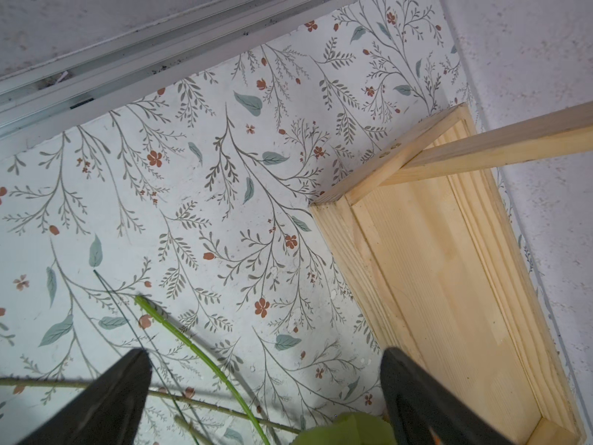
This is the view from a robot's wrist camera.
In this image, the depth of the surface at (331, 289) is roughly 12.1 in.
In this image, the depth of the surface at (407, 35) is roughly 14.3 in.
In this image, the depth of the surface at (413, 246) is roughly 14.1 in.
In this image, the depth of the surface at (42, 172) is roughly 7.3 in.
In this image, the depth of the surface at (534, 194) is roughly 19.3 in.
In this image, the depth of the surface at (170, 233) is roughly 9.0 in.
